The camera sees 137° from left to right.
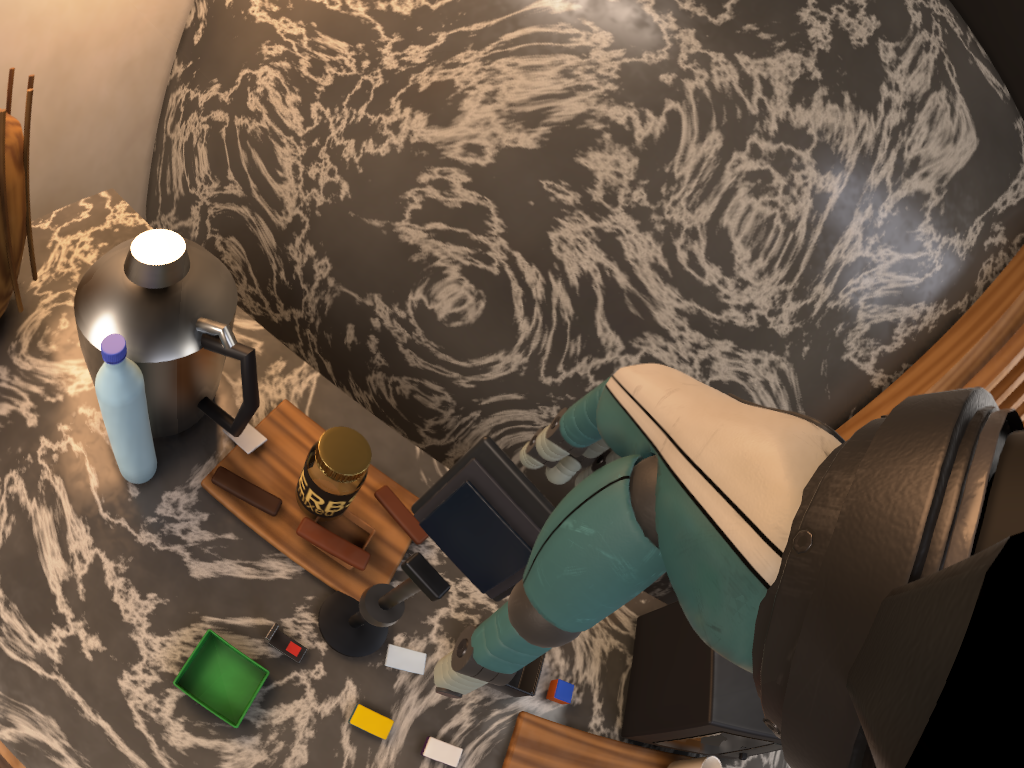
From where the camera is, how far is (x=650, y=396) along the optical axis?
0.340 ft

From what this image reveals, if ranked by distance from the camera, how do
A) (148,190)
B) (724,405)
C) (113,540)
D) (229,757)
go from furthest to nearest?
(148,190) > (113,540) > (229,757) > (724,405)

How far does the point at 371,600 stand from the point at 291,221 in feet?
3.898

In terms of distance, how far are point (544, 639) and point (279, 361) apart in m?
0.830

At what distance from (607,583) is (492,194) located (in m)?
1.044

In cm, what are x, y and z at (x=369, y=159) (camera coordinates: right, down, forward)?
(-38.8, -61.1, 100.7)

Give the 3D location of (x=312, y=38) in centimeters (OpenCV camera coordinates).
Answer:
(-56.0, -96.9, 82.6)

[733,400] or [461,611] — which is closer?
[733,400]

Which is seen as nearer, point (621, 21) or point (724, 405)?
point (724, 405)

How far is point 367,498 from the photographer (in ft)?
2.271

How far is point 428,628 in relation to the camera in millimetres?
611

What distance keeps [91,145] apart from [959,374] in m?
2.851

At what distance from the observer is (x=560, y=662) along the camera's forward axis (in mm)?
691

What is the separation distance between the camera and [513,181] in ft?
3.146

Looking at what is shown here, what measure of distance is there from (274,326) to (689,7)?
5.368 feet

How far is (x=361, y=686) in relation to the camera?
488 millimetres

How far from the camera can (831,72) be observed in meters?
0.587

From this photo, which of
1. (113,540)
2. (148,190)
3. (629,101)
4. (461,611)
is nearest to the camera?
(113,540)

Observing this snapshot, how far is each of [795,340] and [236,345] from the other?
1213mm

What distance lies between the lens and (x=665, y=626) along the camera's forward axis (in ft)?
2.510

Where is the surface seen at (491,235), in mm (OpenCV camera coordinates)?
(-53, -381, 1050)

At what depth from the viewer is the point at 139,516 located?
17.20 inches

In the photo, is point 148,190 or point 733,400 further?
point 148,190
